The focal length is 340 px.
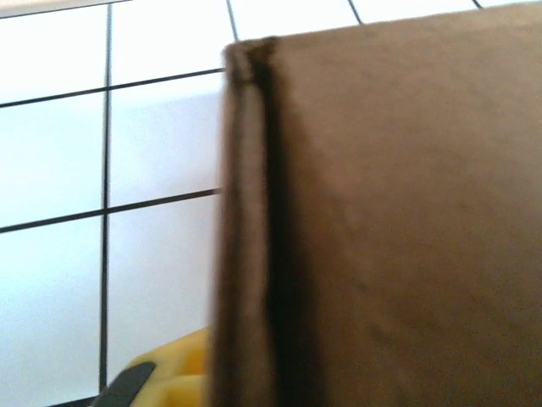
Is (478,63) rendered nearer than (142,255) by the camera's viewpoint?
No

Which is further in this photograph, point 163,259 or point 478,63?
point 478,63

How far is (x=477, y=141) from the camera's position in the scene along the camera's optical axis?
0.205 m

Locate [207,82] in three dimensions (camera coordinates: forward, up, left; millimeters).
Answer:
(242, 89, 45)

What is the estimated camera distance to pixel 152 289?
0.180 meters

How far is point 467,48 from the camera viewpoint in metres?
0.246

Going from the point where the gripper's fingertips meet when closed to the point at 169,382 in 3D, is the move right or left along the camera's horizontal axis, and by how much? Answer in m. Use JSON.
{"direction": "left", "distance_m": 0.020}

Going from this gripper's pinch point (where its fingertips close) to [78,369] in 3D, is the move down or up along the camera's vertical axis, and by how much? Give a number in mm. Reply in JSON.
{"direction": "down", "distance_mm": 47}

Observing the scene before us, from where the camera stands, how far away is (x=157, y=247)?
0.190 metres

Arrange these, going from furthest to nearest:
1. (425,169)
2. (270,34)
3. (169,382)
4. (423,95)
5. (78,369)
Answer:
(270,34) → (423,95) → (425,169) → (78,369) → (169,382)

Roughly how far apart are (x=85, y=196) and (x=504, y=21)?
0.330 metres

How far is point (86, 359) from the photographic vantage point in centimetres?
16.6

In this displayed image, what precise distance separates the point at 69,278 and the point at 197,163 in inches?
3.86

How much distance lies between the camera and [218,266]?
18.3 centimetres

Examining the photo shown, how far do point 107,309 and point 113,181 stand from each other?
0.256 feet

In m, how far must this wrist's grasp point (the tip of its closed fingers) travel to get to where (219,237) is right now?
0.102

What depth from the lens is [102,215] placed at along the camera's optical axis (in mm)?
200

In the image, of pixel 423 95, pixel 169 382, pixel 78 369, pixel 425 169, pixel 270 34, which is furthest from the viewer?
pixel 270 34

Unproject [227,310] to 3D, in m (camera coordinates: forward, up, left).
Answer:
(0.167, -0.053, 0.021)

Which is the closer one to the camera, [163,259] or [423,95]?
[163,259]

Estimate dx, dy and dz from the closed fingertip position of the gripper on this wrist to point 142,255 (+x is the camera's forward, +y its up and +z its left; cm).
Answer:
(9.5, 0.6, 7.3)

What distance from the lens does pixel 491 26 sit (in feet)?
0.841

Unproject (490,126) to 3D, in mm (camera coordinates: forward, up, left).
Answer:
(210, 50, -140)

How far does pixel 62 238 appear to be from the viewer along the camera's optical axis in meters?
0.194

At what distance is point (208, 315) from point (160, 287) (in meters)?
0.031

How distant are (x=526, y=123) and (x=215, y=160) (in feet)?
0.651

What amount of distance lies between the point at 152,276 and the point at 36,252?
0.071m
